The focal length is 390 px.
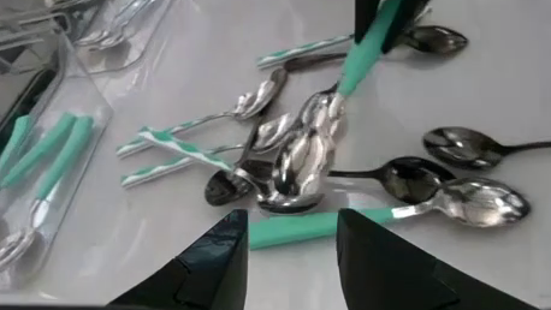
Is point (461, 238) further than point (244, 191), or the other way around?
point (244, 191)

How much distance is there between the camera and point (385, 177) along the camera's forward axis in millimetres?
287

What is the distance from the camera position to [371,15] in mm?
278

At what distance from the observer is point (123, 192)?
0.367 m

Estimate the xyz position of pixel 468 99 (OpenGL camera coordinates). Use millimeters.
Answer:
(157, 46, -327)

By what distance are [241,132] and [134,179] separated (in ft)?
0.364

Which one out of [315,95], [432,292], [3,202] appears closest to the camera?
[432,292]

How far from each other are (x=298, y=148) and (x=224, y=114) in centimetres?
10.6

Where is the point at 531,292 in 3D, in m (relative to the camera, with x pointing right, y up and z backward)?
(0.147, -0.079, -0.229)

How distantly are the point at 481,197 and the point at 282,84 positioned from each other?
211 millimetres

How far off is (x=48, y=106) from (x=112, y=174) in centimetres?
19.7

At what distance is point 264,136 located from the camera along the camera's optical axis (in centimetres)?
34.8

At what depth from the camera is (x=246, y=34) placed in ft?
1.568

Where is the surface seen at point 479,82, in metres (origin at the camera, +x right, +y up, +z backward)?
(0.170, 0.061, -0.335)

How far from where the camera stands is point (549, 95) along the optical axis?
0.308 metres

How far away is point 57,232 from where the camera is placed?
35.6cm

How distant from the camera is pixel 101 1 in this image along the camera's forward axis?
645 millimetres

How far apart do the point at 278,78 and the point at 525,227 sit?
24.7 cm

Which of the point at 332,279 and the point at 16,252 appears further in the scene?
the point at 16,252

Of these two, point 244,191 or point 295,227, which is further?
point 244,191

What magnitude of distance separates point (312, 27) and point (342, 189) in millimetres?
223

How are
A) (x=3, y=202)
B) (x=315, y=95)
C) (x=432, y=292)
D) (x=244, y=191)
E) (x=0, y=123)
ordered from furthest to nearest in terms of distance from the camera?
(x=0, y=123) → (x=3, y=202) → (x=315, y=95) → (x=244, y=191) → (x=432, y=292)

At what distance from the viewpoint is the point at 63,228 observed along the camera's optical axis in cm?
35.8
